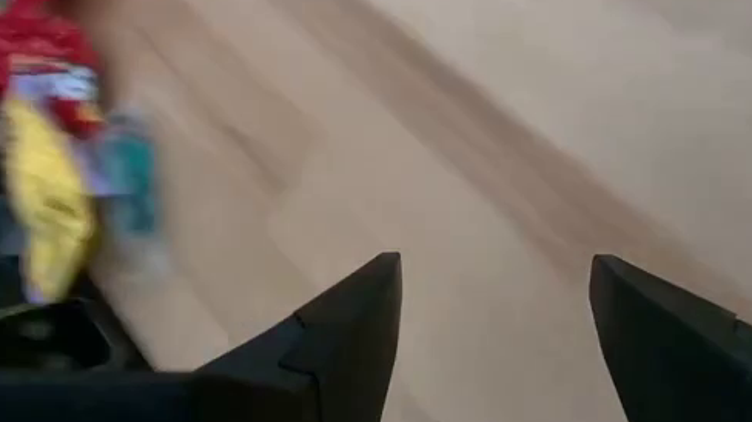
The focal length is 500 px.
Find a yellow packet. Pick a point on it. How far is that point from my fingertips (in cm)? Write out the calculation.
Where the fingertips would meet: pixel (499, 269), depth ≈ 10.9 cm
Yellow packet: pixel (47, 187), depth ≈ 20.6 cm
Ahead = object depth - fingertip depth = 20.6 - 10.9 = 9.7 cm
Right of the fingertips ≈ -17.9 cm
Down from the fingertips ≈ -1.7 cm
Total distance = √(ahead² + right² + down²) = √(9.7² + (-17.9)² + (-1.7)²) = 20.4 cm
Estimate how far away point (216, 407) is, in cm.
3.7
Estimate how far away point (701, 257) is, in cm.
12.8
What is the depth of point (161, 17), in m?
0.210
